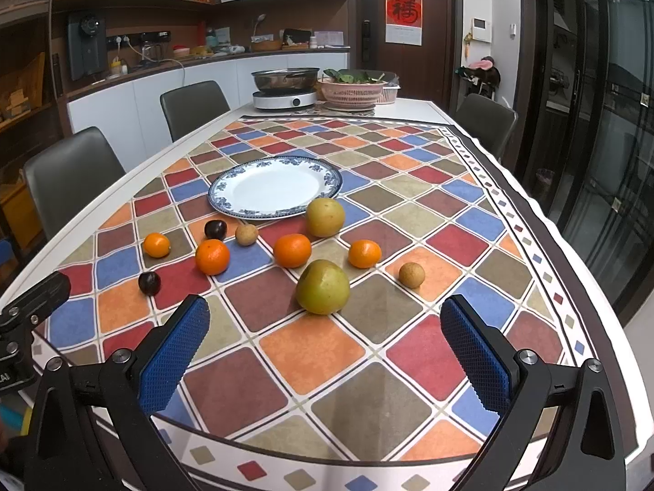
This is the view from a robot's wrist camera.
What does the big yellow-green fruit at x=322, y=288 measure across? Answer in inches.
About 1.8 inches, judging by the image.
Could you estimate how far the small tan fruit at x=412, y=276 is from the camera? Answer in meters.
Close to 0.263 meters.
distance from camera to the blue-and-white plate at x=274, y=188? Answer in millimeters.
Looks like 458 millimeters.
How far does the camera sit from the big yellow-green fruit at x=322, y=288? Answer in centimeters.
It's 22.8 centimeters away.
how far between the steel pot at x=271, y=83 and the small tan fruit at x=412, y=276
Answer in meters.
About 0.899 meters apart.
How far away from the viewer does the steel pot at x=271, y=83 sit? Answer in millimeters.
Roughly 929 millimeters.
